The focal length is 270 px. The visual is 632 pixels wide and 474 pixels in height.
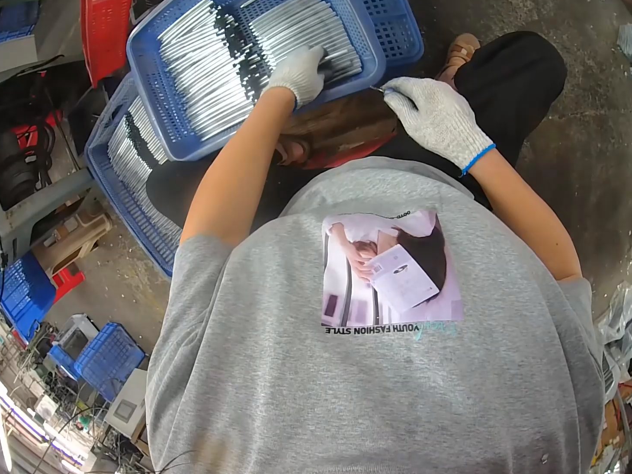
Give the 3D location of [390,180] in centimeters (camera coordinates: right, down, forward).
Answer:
(7.6, -5.8, 25.9)

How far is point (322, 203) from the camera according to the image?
1.015 feet

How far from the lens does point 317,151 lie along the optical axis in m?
0.74

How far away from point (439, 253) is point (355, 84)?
0.29 metres

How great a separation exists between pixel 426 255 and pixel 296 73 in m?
0.29

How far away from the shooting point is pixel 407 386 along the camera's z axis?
0.13m

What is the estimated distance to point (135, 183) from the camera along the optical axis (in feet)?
2.56

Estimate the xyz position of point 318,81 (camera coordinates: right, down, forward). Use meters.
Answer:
(0.004, -0.227, 0.341)

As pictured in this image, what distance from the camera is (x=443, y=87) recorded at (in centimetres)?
21.8

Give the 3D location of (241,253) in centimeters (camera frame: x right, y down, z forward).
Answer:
(-6.0, 1.3, 20.9)

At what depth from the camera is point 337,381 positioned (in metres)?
0.14

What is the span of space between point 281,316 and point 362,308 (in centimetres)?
5.4

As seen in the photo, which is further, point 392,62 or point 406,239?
point 392,62

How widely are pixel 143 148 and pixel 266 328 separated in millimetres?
825

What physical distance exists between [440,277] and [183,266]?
225 millimetres

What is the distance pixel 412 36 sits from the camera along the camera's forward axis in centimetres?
37.3

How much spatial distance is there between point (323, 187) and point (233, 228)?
0.378 ft

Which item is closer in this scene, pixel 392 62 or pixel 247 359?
pixel 247 359

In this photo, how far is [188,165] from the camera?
46.0 centimetres

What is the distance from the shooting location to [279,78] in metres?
0.32
